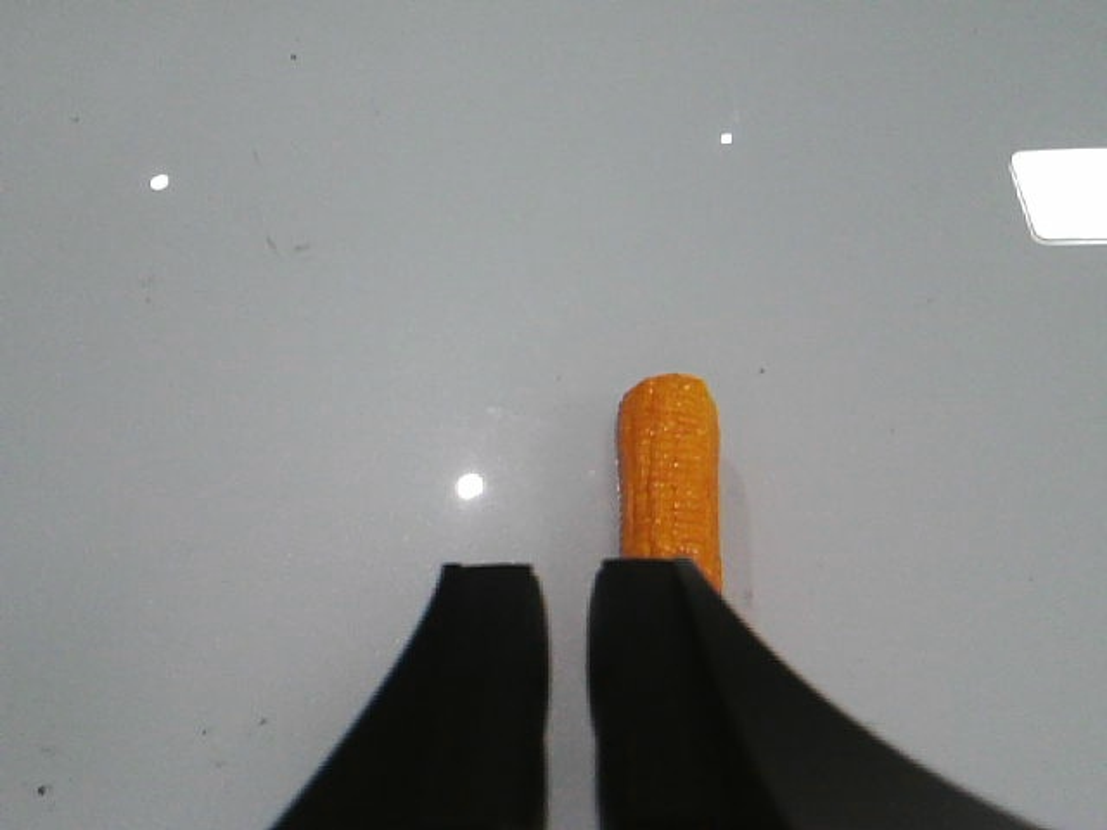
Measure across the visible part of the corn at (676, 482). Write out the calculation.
Actual span ≈ 4.0 cm
Opposite edges: (618, 484), (719, 482)
Span in the image = √((719 − 618)² + (484 − 482)²) = 101 px
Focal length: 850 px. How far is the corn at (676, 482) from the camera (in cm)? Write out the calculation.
Distance from the camera = focal length × actual span ÷ span in the image = 850 × 4.0 ÷ 101 = 33.7 cm
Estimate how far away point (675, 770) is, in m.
0.084
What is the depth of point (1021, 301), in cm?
42.1
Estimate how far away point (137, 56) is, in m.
0.664
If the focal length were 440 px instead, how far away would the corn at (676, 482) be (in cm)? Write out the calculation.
Distance from the camera = focal length × actual span ÷ span in the image = 440 × 4.0 ÷ 101 = 17.4 cm
